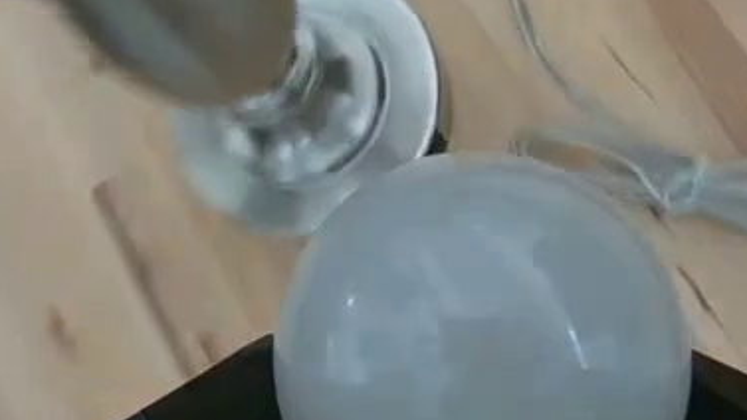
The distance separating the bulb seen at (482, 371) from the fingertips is 3.4 centimeters.
